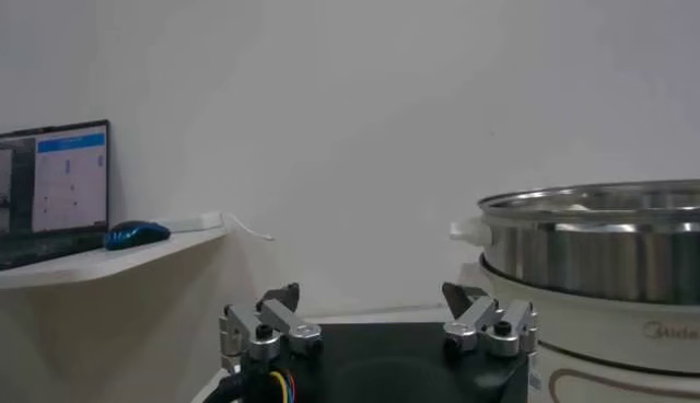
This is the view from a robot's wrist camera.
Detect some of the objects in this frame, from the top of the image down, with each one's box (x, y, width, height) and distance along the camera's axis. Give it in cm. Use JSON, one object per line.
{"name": "black laptop", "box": [0, 120, 109, 149], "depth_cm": 69.6}
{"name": "white electric steamer pot", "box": [452, 181, 248, 222], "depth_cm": 26.6}
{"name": "white power strip", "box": [154, 211, 70, 22], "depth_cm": 64.4}
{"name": "blue computer mouse", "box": [104, 221, 67, 29], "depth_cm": 48.7}

